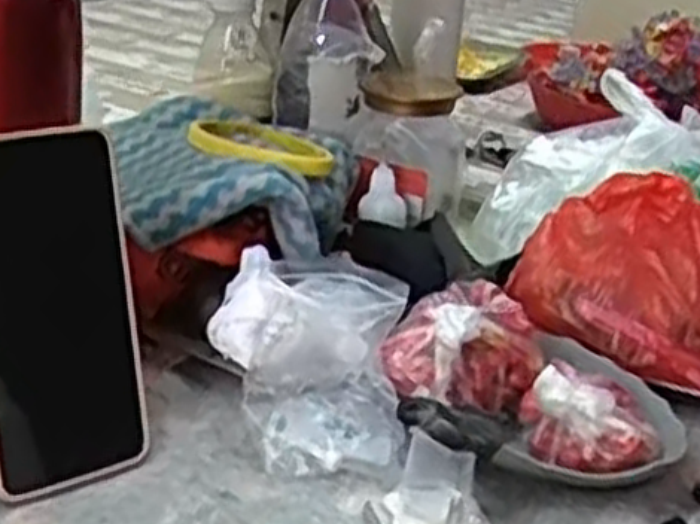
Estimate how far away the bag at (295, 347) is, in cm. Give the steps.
Opposite edges: (305, 261), (305, 476)
Real span ≈ 11.3 cm
Span in pixels = 476 − 261 = 215 px
Focal length ≈ 1080 px
Distance = focal length × real span ÷ span in pixels = 1080 × 11.3 ÷ 215 = 56.8 cm
